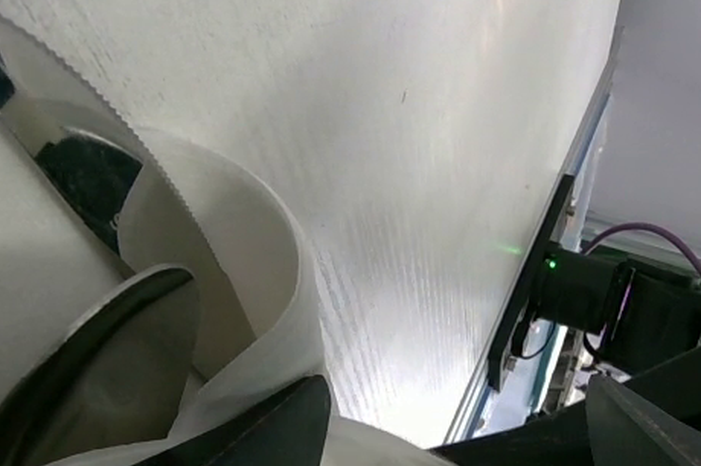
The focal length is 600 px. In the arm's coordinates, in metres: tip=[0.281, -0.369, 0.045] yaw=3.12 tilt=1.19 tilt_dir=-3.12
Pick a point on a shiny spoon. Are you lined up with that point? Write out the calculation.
Shiny spoon: at (81, 386)
Where the gripper would land if lowered vertically: (285, 348)
Error right in the picture ≈ -0.049 m
Error up in the picture ≈ 0.050 m, after correcting for the viewing angle (in raw pixels, the point is below the landing spot)
Picture right, in the arm's axes = (cos(yaw), sin(yaw)) = (cos(3.12), sin(3.12)) = (-1.000, 0.022)
Picture up, in the arm's axes = (-sin(yaw), cos(yaw)) = (-0.022, -1.000)
Move = error right × picture right + error up × picture up = -0.049 × (-1.000, 0.022) + 0.050 × (-0.022, -1.000) = (0.048, -0.051) m
Goal = tip + move = (0.281, -0.369) + (0.048, -0.051) = (0.329, -0.420) m
Length of the move = √(0.048² + (-0.051)²) = 0.070 m
Lined up (within 0.02 m)? 0.070 ≥ 0.02, so no
